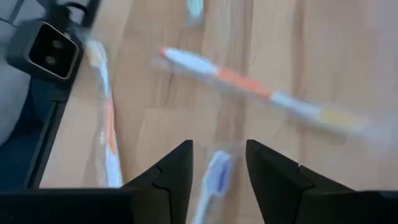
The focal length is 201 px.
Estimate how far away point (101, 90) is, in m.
0.21
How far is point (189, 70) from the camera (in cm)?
19.4
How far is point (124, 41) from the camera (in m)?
0.22
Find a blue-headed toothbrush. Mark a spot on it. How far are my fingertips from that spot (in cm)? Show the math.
Where the fingertips would meet: at (219, 147), depth ≈ 10.9 cm
Blue-headed toothbrush: at (215, 180), depth ≈ 16.0 cm
Ahead = object depth - fingertip depth = 16.0 - 10.9 = 5.1 cm
Right of the fingertips ≈ 0.1 cm
Down from the fingertips ≈ 3.5 cm
Total distance = √(ahead² + right² + down²) = √(5.1² + 0.1² + 3.5²) = 6.2 cm
